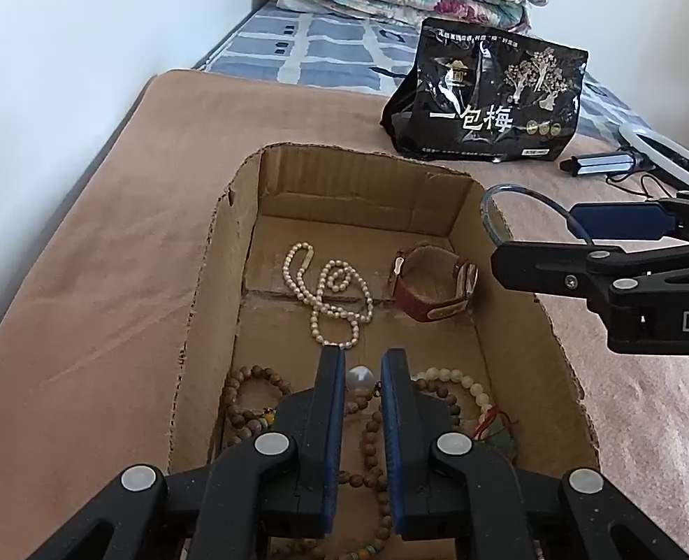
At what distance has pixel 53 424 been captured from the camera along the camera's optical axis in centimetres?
18.6

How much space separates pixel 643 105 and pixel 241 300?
2.139 m

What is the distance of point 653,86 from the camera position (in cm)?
148.7

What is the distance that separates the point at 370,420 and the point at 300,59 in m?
0.644

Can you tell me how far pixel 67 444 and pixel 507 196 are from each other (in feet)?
1.397

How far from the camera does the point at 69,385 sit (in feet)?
0.670

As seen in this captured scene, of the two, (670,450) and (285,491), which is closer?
(285,491)

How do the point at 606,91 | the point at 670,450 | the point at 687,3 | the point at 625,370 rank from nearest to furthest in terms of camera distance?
the point at 670,450 < the point at 625,370 < the point at 606,91 < the point at 687,3

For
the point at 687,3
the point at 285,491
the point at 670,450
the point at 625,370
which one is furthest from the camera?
the point at 687,3

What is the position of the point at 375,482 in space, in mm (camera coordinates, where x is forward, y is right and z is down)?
(189, 14, 97)

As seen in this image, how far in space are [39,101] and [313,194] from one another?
0.235 metres

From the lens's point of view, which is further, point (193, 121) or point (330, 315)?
point (193, 121)

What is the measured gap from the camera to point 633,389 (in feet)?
0.844

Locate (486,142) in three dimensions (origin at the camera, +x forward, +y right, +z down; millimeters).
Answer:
(443, 158, -151)

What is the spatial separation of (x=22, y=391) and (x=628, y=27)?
2.123 m

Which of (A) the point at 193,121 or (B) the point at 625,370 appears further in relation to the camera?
(A) the point at 193,121

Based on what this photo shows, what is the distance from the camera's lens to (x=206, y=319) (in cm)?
19.7

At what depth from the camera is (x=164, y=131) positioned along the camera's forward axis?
0.399 meters

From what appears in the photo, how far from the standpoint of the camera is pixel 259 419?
0.641 ft

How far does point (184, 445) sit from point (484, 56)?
425mm

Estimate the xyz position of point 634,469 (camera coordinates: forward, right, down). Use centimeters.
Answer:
(21.2, 18.5, 12.7)

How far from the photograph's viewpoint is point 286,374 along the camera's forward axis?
0.234 metres

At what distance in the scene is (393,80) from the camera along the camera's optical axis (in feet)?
2.010
